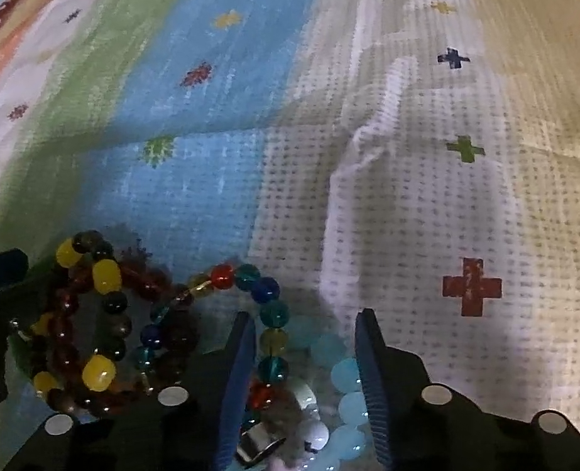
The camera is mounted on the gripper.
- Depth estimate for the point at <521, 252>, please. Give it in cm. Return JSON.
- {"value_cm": 11.8}
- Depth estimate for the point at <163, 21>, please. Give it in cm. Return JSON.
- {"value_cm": 24.3}
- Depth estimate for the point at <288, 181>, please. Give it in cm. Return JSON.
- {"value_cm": 15.4}
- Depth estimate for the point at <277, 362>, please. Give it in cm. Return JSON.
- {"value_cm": 11.5}
